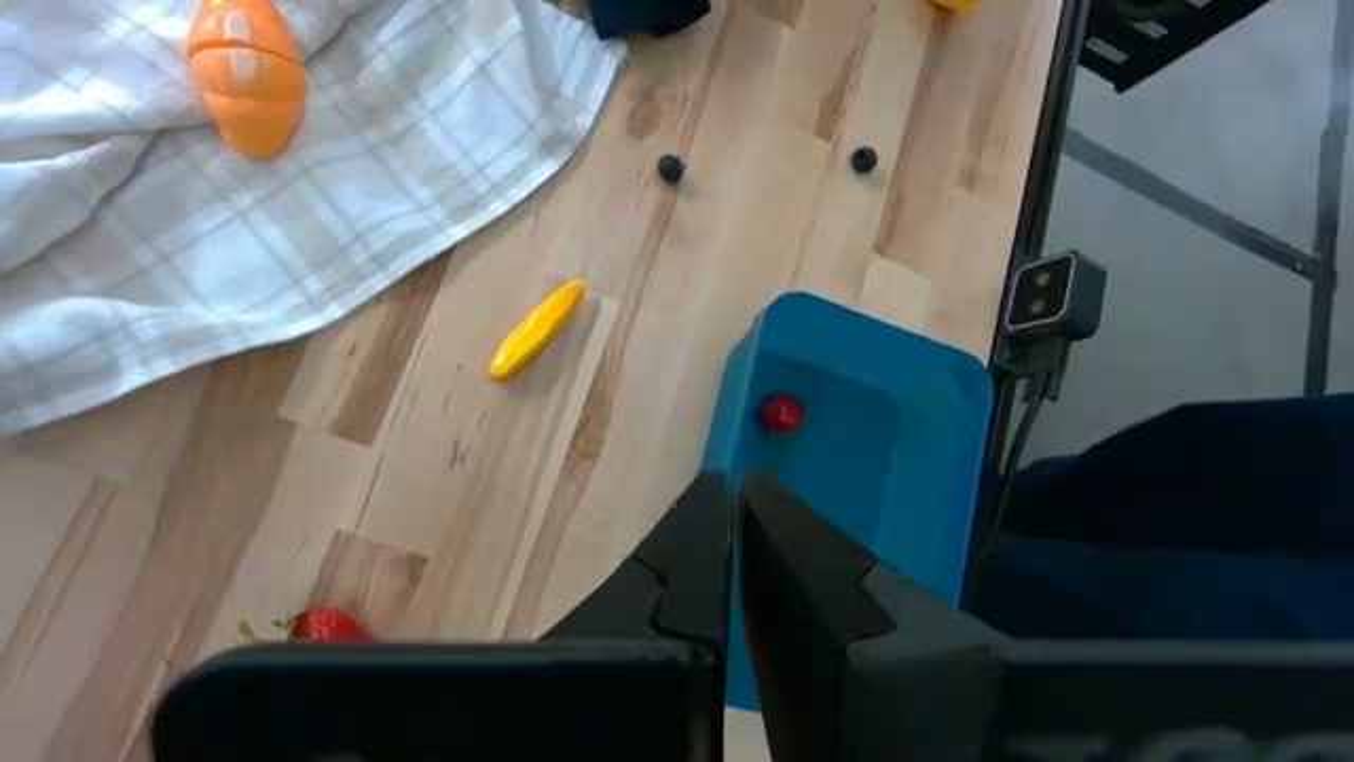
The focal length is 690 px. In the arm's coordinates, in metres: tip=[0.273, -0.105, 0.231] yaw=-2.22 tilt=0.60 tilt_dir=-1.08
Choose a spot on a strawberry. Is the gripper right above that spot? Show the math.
Strawberry: at (324, 623)
Where the gripper would land: (567, 515)
Offset right in the picture ~ -0.106 m
Offset up in the picture ~ -0.047 m
Picture right, in the arm's axes = (cos(yaw), sin(yaw)) = (cos(-2.22), sin(-2.22)) = (-0.605, -0.797)
Picture up, in the arm's axes = (-sin(yaw), cos(yaw)) = (0.797, -0.605)
Move = offset right * picture right + offset up * picture up = -0.106 * (-0.605, -0.797) + (-0.047) * (0.797, -0.605) = (0.027, 0.113) m
Goal = tip + move = (0.273, -0.105) + (0.027, 0.113) = (0.300, 0.008) m
Length of the move = sqrt(0.027**2 + 0.113**2) = 0.116 m
Lined up (within 0.02 m)? 0.116 >= 0.02, so no
